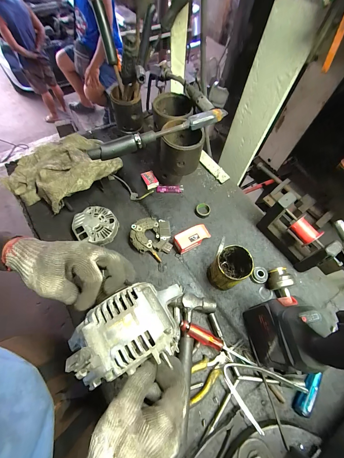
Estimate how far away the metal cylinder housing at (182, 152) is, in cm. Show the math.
Edges: (176, 119), (176, 176)
Actual size: about 12.2 cm
Apparent size = 176 - 119 = 57 px
Focal length: about 210 px
Distance from the camera = focal length * actual size / apparent size = 210 * 12.2 / 57 = 44.9 cm
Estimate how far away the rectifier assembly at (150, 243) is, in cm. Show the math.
Edges: (159, 219), (159, 263)
Actual size: about 11.3 cm
Apparent size = 263 - 219 = 44 px
Distance from the camera = focal length * actual size / apparent size = 210 * 11.3 / 44 = 53.9 cm
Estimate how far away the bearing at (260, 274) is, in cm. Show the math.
Edges: (250, 276), (268, 276)
Actual size: about 4.5 cm
Apparent size = 268 - 250 = 18 px
Distance from the camera = focal length * actual size / apparent size = 210 * 4.5 / 18 = 52.5 cm
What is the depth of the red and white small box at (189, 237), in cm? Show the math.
Edges: (175, 246), (207, 230)
Actual size: about 9.4 cm
Apparent size = sqrt((207 - 175)^2 + (246 - 230)^2) = 36 px
Distance from the camera = focal length * actual size / apparent size = 210 * 9.4 / 36 = 54.8 cm
